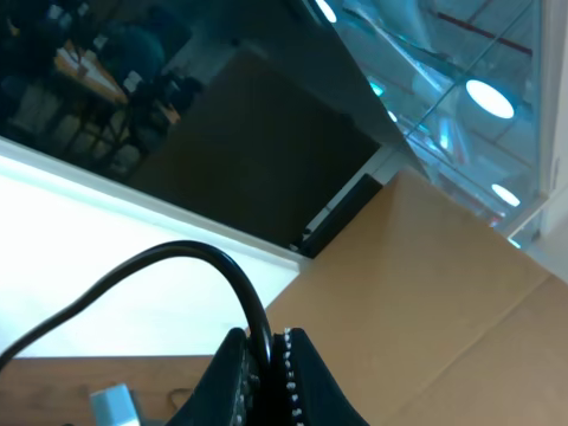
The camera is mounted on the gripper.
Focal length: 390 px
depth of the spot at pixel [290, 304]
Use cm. 107.6
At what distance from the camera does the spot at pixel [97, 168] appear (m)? 0.638
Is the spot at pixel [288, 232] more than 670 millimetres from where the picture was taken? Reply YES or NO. YES
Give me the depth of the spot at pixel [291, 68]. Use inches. 29.4
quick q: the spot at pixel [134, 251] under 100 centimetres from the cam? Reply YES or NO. YES
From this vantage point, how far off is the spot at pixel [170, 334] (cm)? 92.7
